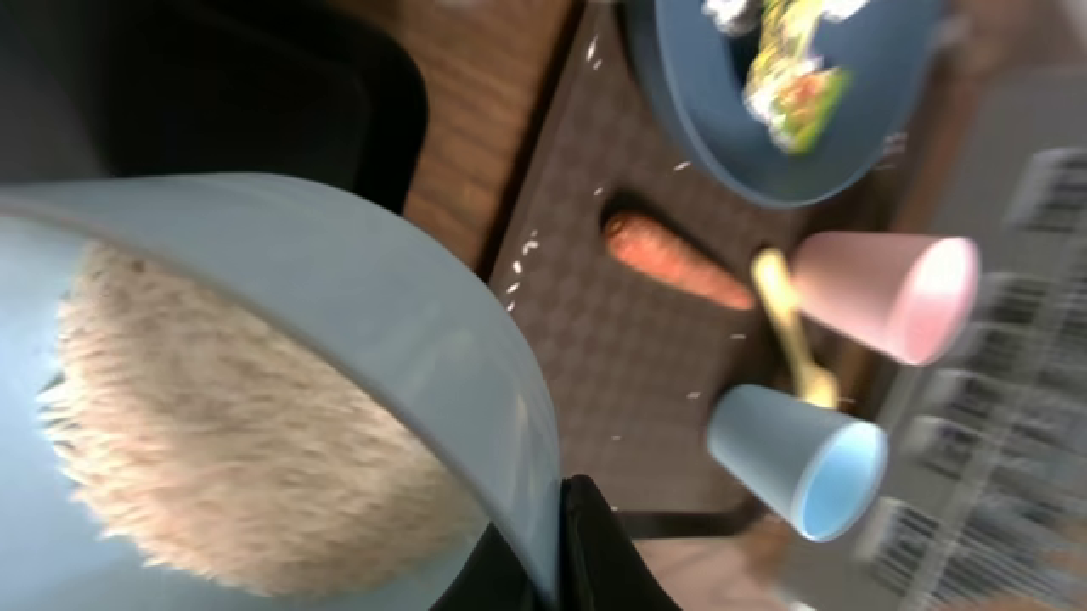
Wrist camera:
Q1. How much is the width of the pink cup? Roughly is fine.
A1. Maybe 70 millimetres.

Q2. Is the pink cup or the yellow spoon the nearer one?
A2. Looks like the pink cup.

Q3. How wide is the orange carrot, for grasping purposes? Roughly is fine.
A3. Around 23 millimetres across.

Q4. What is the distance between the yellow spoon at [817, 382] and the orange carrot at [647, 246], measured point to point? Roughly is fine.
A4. Roughly 209 millimetres.

